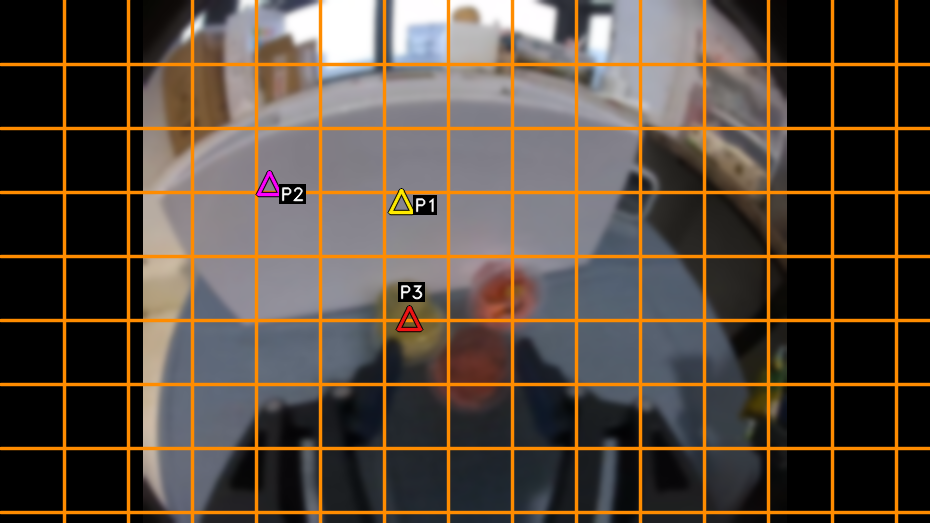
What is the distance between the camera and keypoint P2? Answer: 0.074 m.
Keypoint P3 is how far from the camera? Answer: 0.123 m.
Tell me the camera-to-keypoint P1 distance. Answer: 0.104 m.
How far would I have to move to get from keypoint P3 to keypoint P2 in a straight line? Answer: 0.094 m.
